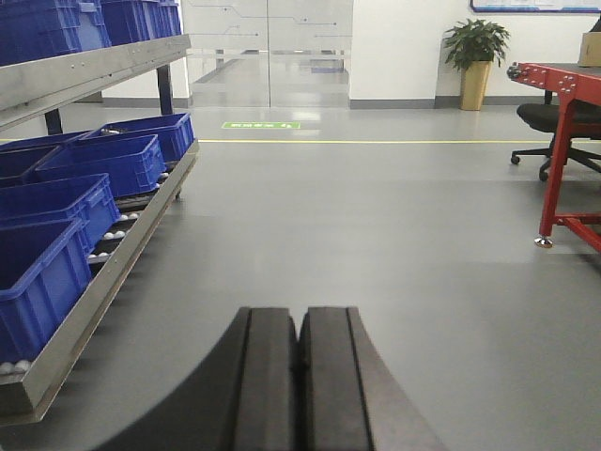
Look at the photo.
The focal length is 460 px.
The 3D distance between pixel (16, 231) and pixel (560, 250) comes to 217 cm.
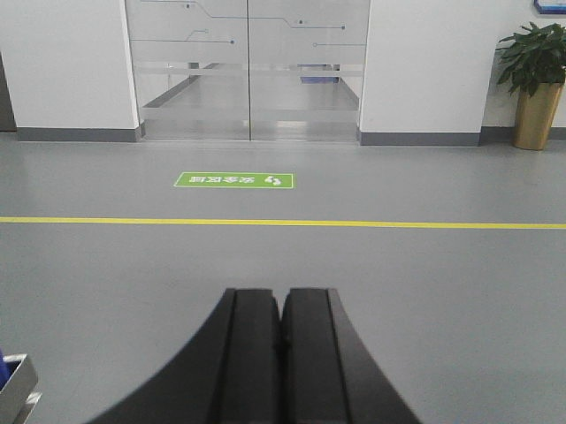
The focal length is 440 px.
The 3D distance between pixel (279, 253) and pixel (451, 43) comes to 242 cm.
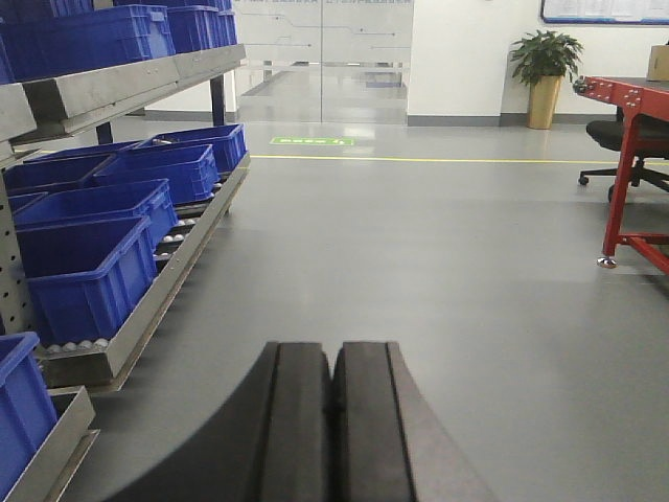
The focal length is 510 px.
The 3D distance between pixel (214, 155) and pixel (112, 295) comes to 137 cm.
